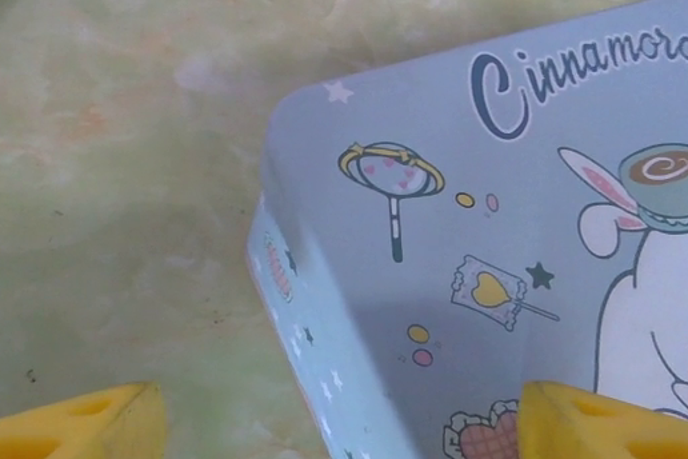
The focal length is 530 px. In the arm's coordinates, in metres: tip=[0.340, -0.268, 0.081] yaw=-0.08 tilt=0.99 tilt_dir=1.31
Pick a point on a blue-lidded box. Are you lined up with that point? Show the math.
Blue-lidded box: pixel (490, 216)
Going straight down, the gripper lands at: (338, 377)
Gap right in the image ≈ 0.028 m
Gap up in the image ≈ 0.031 m
Image right, in the arm's axes = (cos(yaw), sin(yaw)) = (cos(-0.08), sin(-0.08)) = (0.997, -0.080)
Image up, in the arm's axes = (-sin(yaw), cos(yaw)) = (0.080, 0.997)
Move = gap right × image right + gap up × image up = 0.028 × (0.997, -0.080) + 0.031 × (0.080, 0.997) = (0.030, 0.029) m
Goal = tip + move = (0.340, -0.268) + (0.030, 0.029) = (0.370, -0.239) m
Distance to move = √(0.030² + 0.029²) = 0.042 m
Lined up (within 0.02 m)? 0.042 ≥ 0.02, so no
